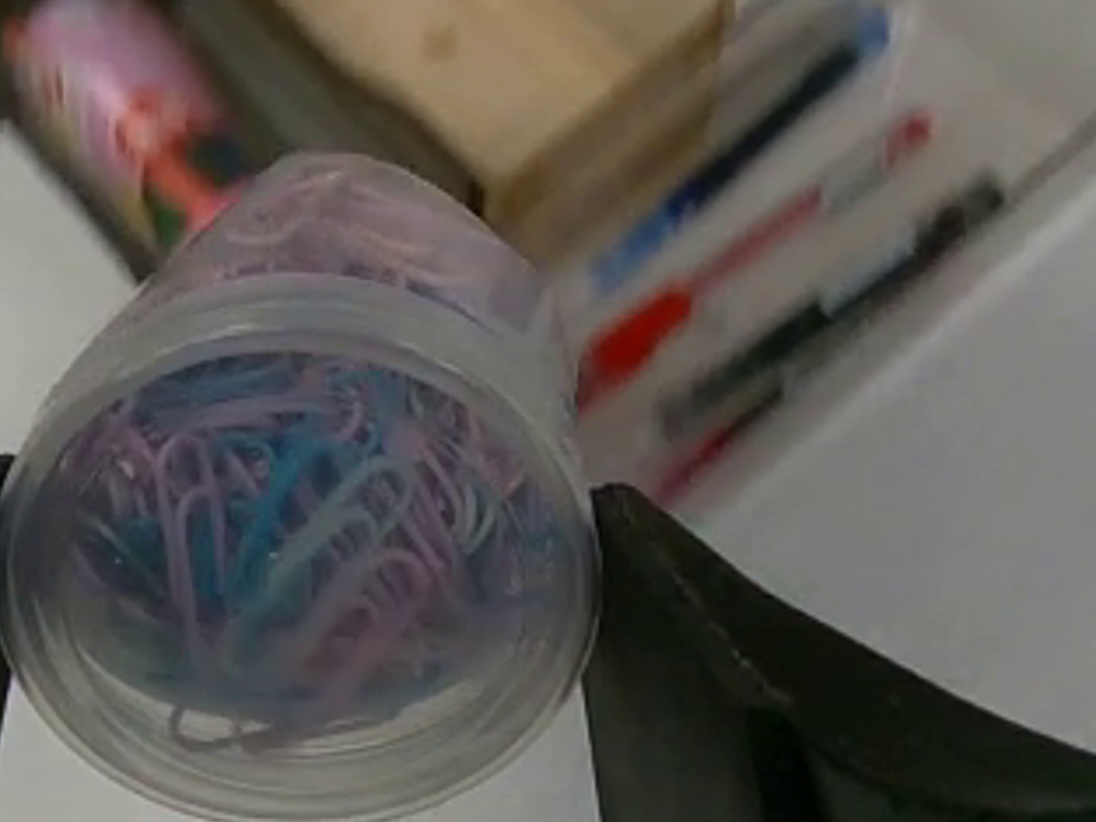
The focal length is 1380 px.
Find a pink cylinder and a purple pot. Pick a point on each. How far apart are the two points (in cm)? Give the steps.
Pink cylinder: pixel (127, 99), depth: about 37.8 cm
Purple pot: pixel (292, 501), depth: about 12.7 cm
Gap in the image plane: about 10.1 cm
Depth gap = 37.8 - 12.7 = 25.1 cm
Total distance = sqrt(gap in the image plane^2 + depth gap^2) = sqrt(10.1^2 + 25.1^2) = 27.1 cm
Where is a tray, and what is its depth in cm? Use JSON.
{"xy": [1090, 29], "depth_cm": 38.1}
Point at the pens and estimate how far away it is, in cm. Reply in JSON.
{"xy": [747, 250], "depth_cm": 37.1}
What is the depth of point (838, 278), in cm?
36.3
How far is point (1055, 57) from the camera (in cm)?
38.0
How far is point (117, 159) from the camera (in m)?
0.38
